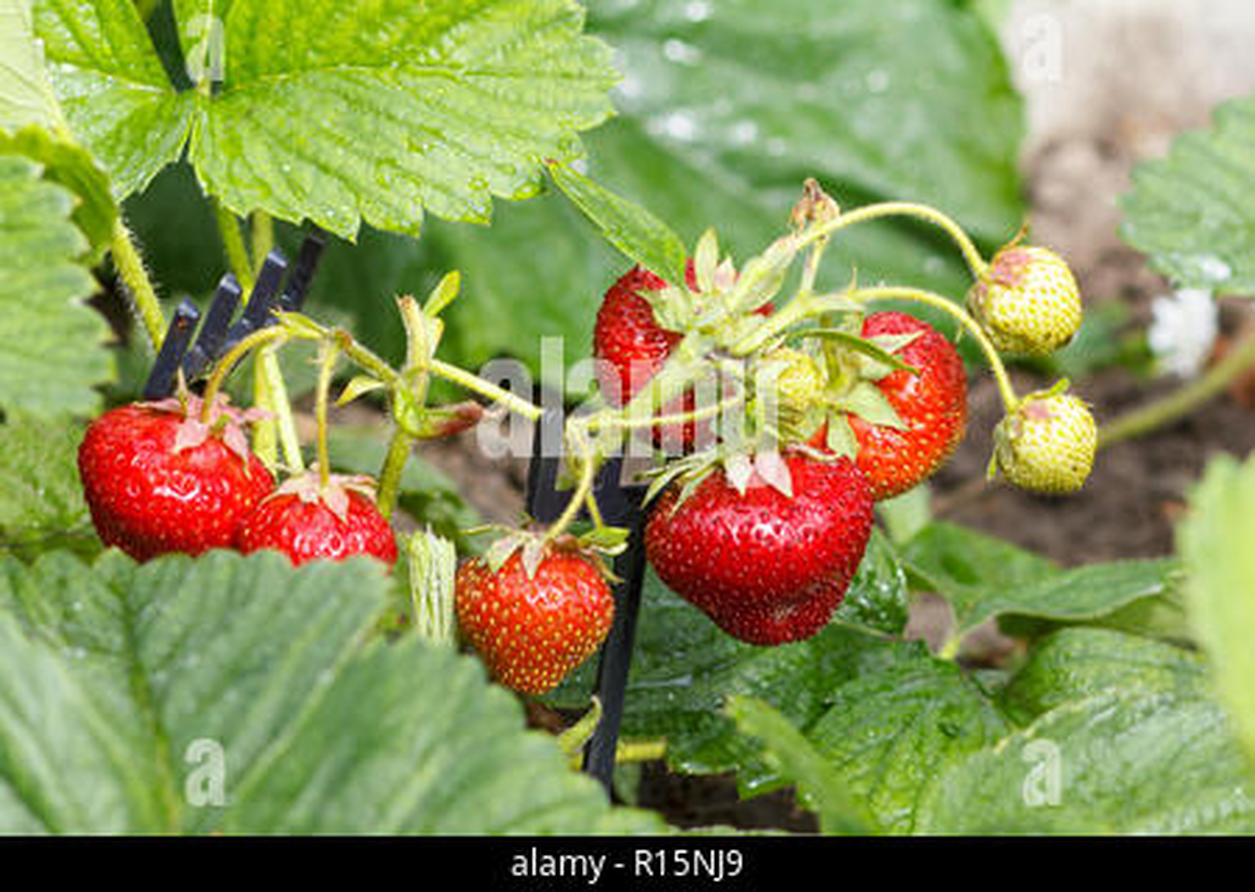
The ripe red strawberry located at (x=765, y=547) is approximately 3.8 centimeters in width.
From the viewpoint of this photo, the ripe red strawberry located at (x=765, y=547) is 40.6 centimeters away.
